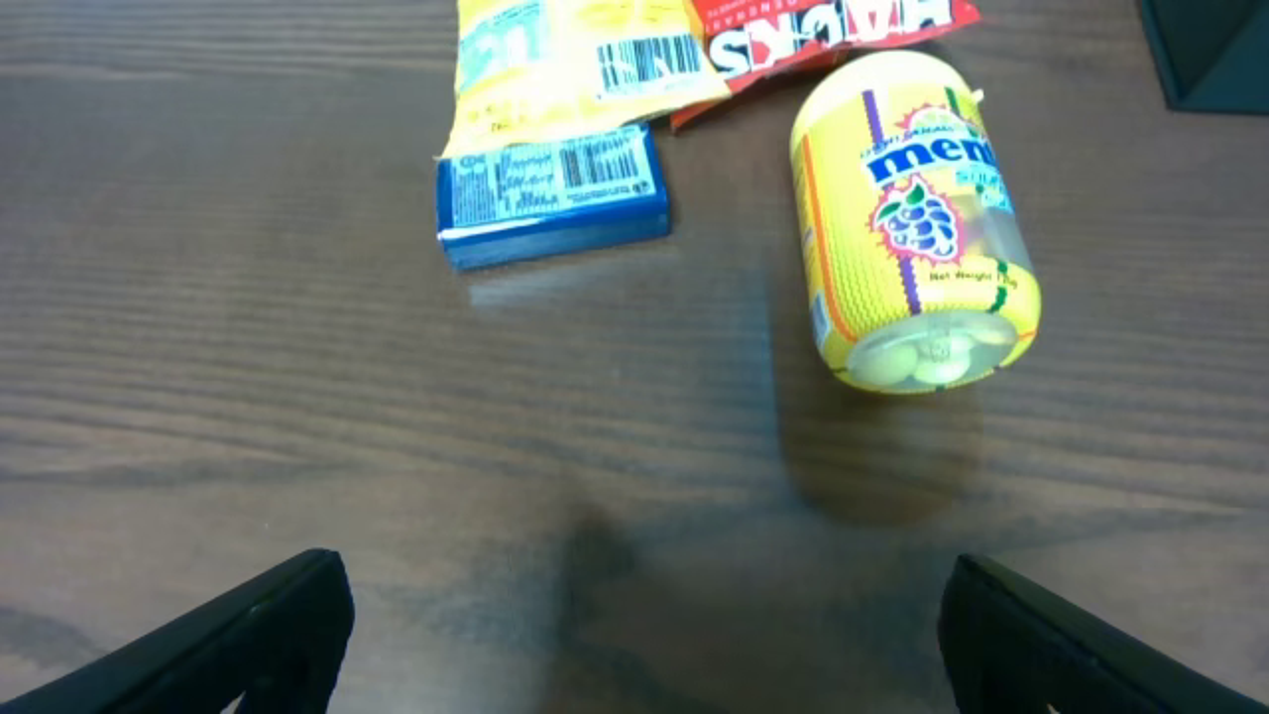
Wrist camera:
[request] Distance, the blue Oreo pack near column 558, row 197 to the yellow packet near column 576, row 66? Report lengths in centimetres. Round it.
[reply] Looks like 6 cm.
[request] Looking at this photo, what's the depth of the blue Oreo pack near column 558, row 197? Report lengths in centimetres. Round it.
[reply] Roughly 21 cm from the viewpoint.
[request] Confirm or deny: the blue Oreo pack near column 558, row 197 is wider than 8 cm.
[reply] Nope
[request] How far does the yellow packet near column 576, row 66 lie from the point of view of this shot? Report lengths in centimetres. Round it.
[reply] Estimated at 23 cm.
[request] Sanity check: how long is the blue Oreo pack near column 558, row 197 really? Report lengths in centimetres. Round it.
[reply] I make the blue Oreo pack near column 558, row 197 about 8 cm.
